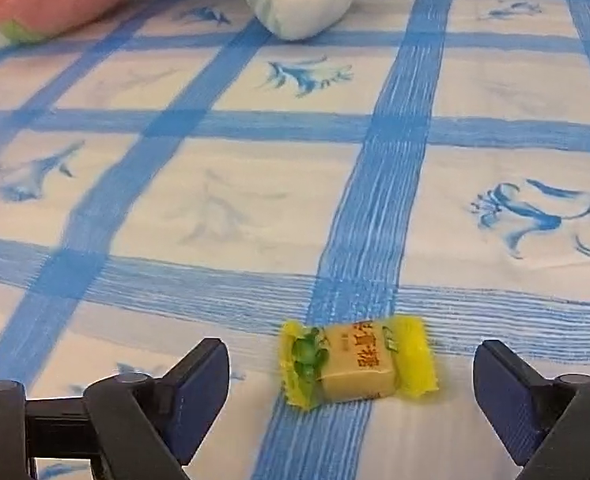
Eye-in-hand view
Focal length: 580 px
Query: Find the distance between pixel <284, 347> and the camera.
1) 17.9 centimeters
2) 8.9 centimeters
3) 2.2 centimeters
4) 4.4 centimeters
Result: 1) 17.9 centimeters
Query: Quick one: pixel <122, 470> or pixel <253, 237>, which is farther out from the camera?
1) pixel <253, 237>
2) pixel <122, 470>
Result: 1) pixel <253, 237>
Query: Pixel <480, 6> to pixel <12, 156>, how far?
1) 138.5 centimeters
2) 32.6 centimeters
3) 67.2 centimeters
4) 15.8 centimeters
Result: 2) 32.6 centimeters
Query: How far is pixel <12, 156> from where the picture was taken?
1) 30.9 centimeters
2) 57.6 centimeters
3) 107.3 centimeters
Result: 1) 30.9 centimeters
